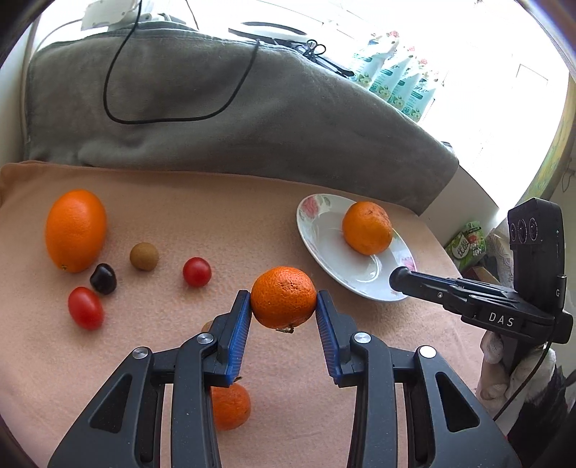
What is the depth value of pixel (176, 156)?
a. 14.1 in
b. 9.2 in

b. 9.2 in

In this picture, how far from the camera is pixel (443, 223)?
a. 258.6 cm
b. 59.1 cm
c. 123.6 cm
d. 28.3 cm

b. 59.1 cm

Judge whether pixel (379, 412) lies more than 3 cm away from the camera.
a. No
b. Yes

b. Yes

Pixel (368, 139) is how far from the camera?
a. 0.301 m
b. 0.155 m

a. 0.301 m

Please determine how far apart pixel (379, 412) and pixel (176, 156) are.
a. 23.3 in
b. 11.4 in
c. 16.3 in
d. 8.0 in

b. 11.4 in

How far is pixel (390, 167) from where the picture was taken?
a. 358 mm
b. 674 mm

a. 358 mm

